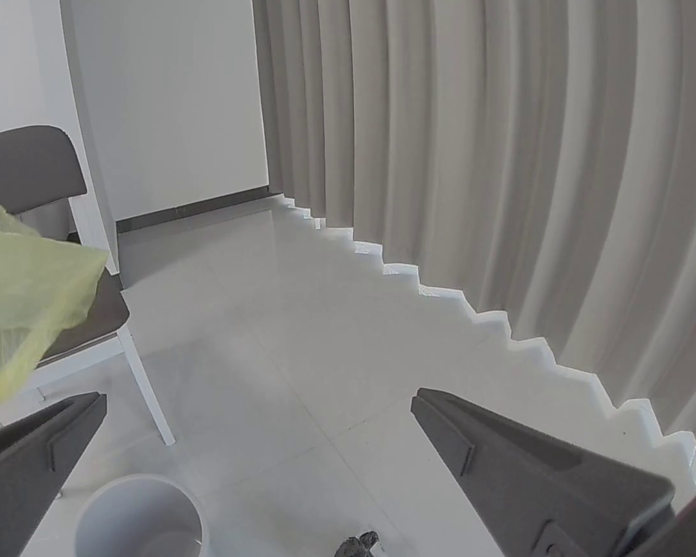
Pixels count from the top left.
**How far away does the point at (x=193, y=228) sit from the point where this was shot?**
74.9 in.

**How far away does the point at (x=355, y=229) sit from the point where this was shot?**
66.3 in.

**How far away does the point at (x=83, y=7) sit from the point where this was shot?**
41.5 in.

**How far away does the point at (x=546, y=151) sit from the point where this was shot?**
34.3 in.

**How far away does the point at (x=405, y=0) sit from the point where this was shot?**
37.7 in.

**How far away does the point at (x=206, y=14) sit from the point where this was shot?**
59.7 in.

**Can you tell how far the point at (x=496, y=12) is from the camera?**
Maybe 30.8 in.

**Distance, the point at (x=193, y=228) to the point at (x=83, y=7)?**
That's roughly 59.7 in.

